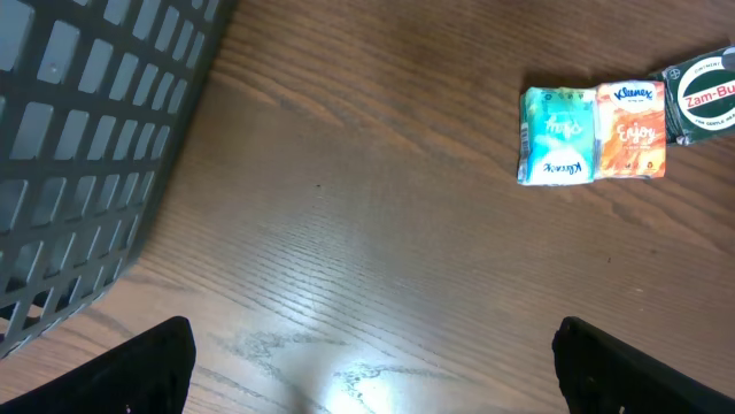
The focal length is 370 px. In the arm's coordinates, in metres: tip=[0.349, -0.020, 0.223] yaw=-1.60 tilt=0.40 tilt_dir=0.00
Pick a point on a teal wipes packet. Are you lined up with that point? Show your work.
Teal wipes packet: pixel (557, 109)
Where the gripper would land: (372, 231)
Gap right in the picture: about 0.140 m
Gap up in the picture: about 0.099 m
Picture right, in the arm's axes = (cos(yaw), sin(yaw)) = (cos(-1.60), sin(-1.60)) = (-0.029, -1.000)
Picture up, in the arm's axes = (-sin(yaw), cos(yaw)) = (1.000, -0.029)
Move = gap right * picture right + gap up * picture up = 0.140 * (-0.029, -1.000) + 0.099 * (1.000, -0.029) = (0.095, -0.143) m
Goal = tip + move = (0.349, -0.020) + (0.095, -0.143) = (0.444, -0.163) m
Distance to move = sqrt(0.095^2 + (-0.143)^2) = 0.172 m
Lined up (within 0.02 m)? 0.172 >= 0.02, so no
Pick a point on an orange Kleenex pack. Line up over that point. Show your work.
Orange Kleenex pack: pixel (632, 101)
Where the gripper would land: (372, 231)
Gap right in the picture: about 0.196 m
Gap up in the picture: about 0.106 m
Picture right, in the arm's axes = (cos(yaw), sin(yaw)) = (cos(-1.60), sin(-1.60)) = (-0.029, -1.000)
Picture up, in the arm's axes = (-sin(yaw), cos(yaw)) = (1.000, -0.029)
Move = gap right * picture right + gap up * picture up = 0.196 * (-0.029, -1.000) + 0.106 * (1.000, -0.029) = (0.100, -0.199) m
Goal = tip + move = (0.349, -0.020) + (0.100, -0.199) = (0.449, -0.219) m
Distance to move = sqrt(0.100^2 + (-0.199)^2) = 0.223 m
Lined up before the move (within 0.02 m)? 0.223 >= 0.02, so no
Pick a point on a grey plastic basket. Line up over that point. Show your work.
Grey plastic basket: pixel (106, 59)
Where the gripper would land: (372, 231)
Gap right in the picture: about -0.133 m
Gap up in the picture: about 0.101 m
Picture right, in the arm's axes = (cos(yaw), sin(yaw)) = (cos(-1.60), sin(-1.60)) = (-0.029, -1.000)
Picture up, in the arm's axes = (-sin(yaw), cos(yaw)) = (1.000, -0.029)
Move = gap right * picture right + gap up * picture up = -0.133 * (-0.029, -1.000) + 0.101 * (1.000, -0.029) = (0.105, 0.130) m
Goal = tip + move = (0.349, -0.020) + (0.105, 0.130) = (0.454, 0.110) m
Distance to move = sqrt(0.105^2 + 0.130^2) = 0.167 m
Lined up before the move (within 0.02 m)? 0.167 >= 0.02, so no
